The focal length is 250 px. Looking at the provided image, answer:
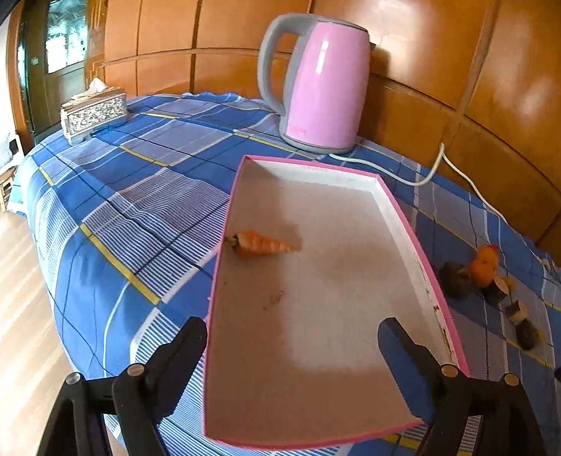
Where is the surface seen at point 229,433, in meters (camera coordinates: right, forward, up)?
(-0.033, 0.105, -0.121)

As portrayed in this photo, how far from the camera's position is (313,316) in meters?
0.18

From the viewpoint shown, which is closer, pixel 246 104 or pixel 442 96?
pixel 442 96

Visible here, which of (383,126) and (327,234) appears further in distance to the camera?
(383,126)

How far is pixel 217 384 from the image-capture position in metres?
0.13

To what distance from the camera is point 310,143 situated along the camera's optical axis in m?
0.39

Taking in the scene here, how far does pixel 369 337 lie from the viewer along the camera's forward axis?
6.59 inches

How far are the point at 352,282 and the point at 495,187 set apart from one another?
1.618ft

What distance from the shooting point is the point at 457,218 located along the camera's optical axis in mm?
342

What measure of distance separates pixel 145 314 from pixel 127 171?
0.798 ft

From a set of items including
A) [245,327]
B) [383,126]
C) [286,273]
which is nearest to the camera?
[245,327]

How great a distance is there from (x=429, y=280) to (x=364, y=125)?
0.43 metres

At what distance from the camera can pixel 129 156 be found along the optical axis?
347 mm

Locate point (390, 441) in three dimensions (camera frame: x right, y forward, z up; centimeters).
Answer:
(7.5, 10.7, -14.5)

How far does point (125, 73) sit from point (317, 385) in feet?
4.12

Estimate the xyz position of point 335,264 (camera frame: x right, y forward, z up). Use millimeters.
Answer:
(51, 219, -34)

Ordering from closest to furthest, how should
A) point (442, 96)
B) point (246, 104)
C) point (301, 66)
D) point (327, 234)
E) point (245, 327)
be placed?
point (245, 327) → point (327, 234) → point (301, 66) → point (442, 96) → point (246, 104)

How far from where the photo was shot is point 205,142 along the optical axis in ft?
1.29

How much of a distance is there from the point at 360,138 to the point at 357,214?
0.928 ft

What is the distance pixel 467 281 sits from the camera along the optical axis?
0.20m

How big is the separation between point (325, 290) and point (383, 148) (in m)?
0.41

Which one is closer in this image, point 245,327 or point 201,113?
point 245,327

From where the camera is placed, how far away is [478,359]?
15.6cm
